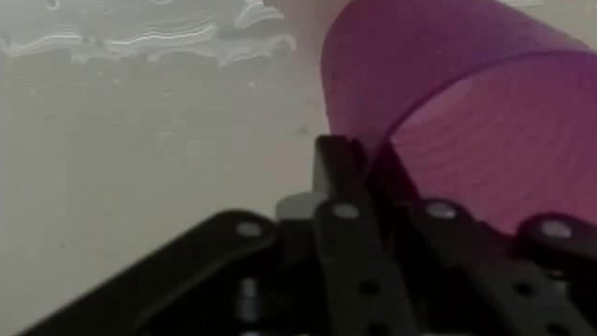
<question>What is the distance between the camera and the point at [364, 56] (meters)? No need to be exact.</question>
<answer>0.18 m</answer>
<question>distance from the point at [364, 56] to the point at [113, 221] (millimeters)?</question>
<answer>138 mm</answer>
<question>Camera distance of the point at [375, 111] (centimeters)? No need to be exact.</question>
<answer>16 cm</answer>
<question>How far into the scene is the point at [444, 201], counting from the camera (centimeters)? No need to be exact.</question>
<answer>14 cm</answer>
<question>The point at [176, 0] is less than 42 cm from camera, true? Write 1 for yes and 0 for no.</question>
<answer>1</answer>
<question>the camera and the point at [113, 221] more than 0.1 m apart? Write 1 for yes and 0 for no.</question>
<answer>1</answer>
